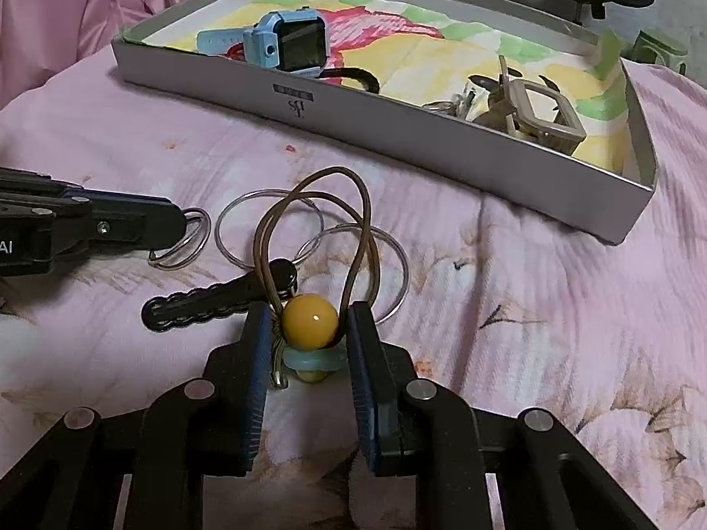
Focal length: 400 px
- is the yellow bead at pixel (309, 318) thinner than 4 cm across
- yes
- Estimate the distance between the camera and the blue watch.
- 21.3 cm, roughly.
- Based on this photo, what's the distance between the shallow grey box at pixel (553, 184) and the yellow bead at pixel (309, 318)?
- I get 12.1 cm.
